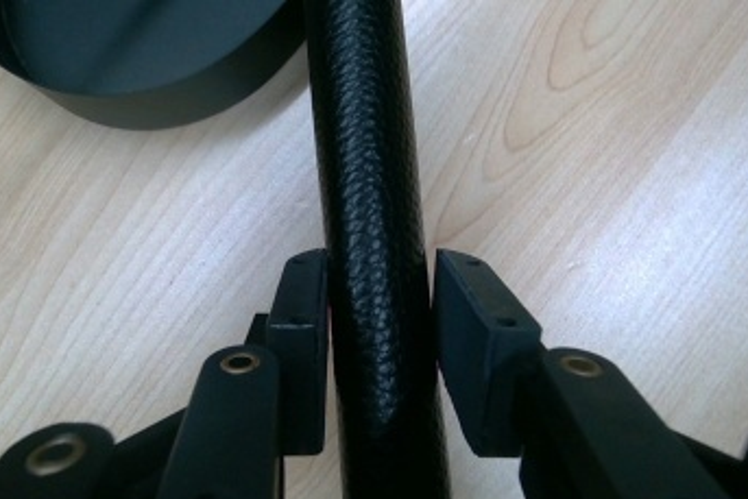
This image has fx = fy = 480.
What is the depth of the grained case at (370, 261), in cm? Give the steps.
Actual span ≈ 2.0 cm
Edge pixels: (330, 265), (423, 257)
Span in pixels = √((423 − 330)² + (265 − 257)²) = 93 px
Distance = focal length × actual span / span in pixels = 480 × 2.0 / 93 = 10.3 cm
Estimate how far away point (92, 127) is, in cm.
20.2
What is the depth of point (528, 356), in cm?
7.6
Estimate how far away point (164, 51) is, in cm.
20.1
